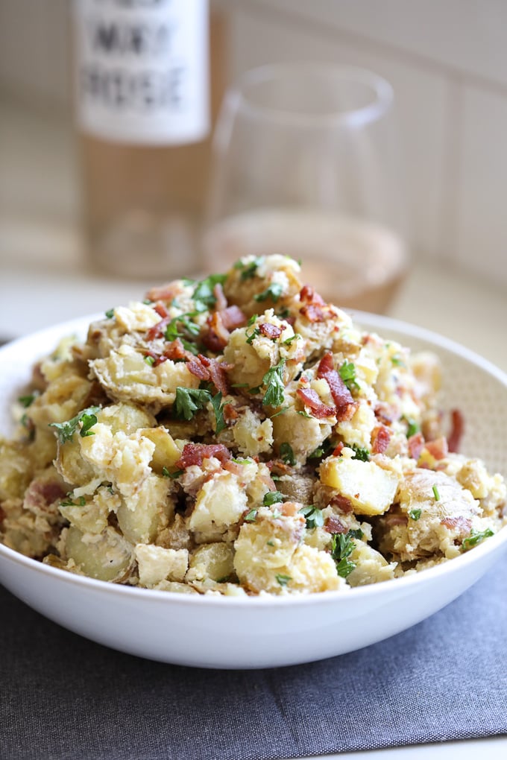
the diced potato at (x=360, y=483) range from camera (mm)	465
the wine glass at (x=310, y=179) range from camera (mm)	688
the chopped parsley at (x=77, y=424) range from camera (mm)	473
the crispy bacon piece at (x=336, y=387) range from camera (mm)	481
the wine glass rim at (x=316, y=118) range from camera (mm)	668
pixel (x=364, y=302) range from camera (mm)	677
